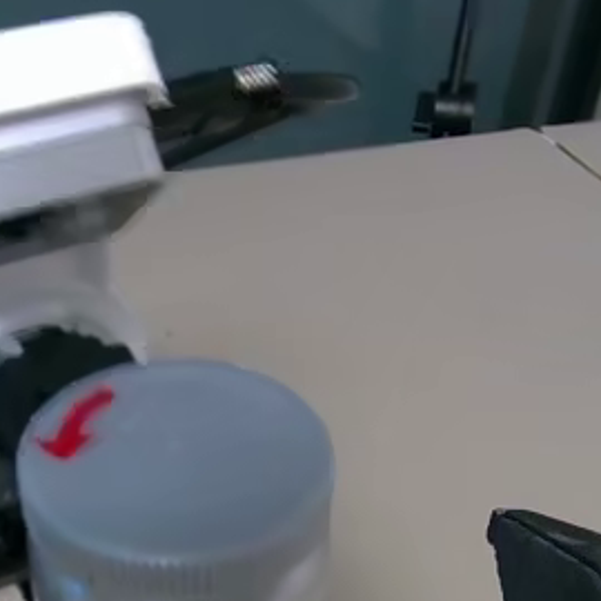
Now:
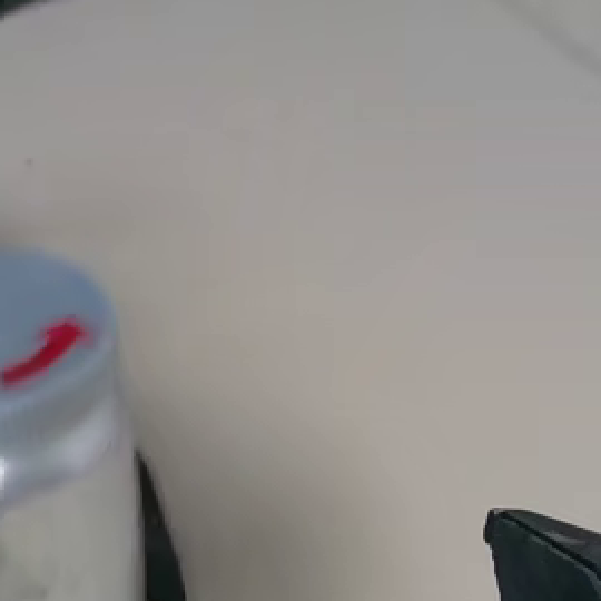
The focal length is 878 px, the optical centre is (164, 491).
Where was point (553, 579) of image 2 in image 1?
on the gripper
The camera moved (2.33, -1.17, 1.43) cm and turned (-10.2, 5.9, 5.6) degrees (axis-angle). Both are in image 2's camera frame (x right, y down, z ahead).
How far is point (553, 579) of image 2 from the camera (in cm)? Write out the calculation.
Match in image 1: it moves with the camera, so can't triangulate
Estimated depth ≈ 10.3 cm
